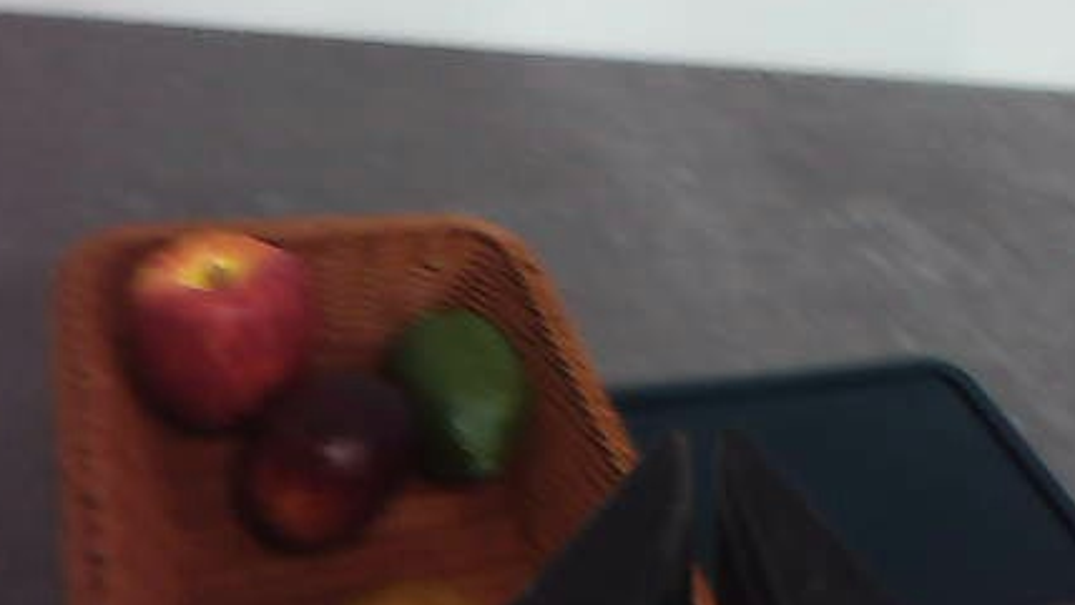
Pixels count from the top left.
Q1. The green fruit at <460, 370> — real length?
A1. 0.072 meters

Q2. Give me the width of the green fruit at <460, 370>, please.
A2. 0.045 meters

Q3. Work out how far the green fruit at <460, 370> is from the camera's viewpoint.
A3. 0.461 meters

